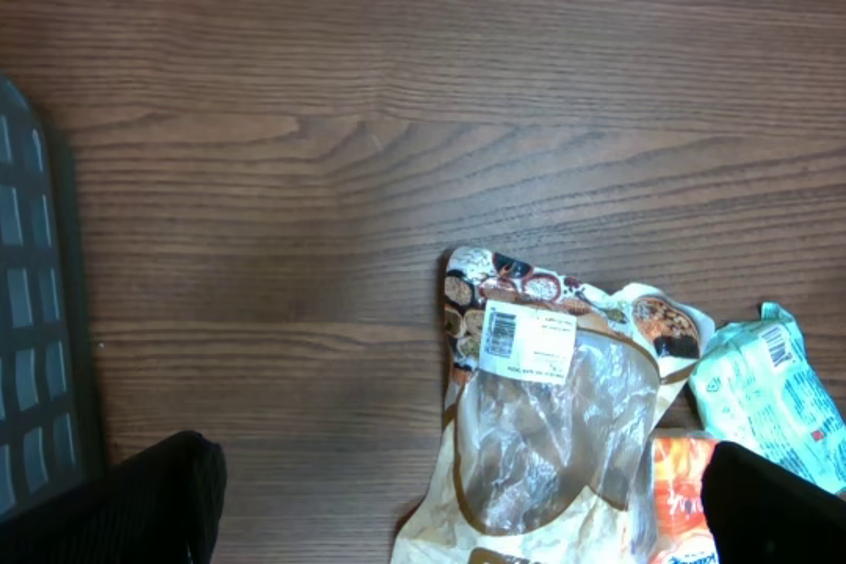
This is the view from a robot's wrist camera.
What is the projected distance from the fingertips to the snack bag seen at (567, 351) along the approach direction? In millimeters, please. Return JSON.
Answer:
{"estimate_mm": 156}
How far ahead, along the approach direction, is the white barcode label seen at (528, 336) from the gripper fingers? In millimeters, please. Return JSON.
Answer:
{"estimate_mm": 160}
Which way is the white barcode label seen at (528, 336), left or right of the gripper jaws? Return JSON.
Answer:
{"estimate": "right"}
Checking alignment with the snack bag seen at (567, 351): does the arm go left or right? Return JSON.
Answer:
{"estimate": "right"}
